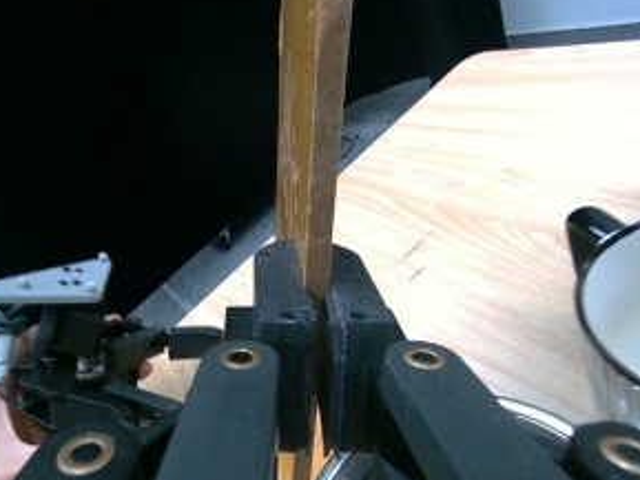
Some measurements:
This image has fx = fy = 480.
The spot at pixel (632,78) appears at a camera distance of 16.4 inches.
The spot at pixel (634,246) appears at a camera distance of 7.6 inches.
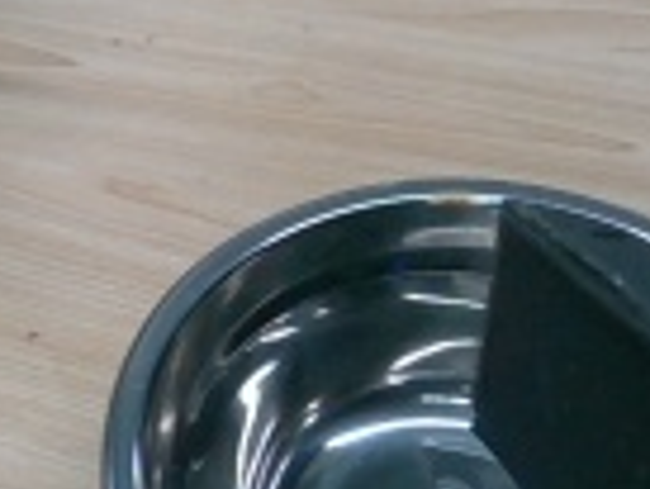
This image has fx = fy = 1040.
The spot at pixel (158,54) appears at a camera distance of 13.8 inches.
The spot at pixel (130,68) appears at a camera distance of 13.5 inches.
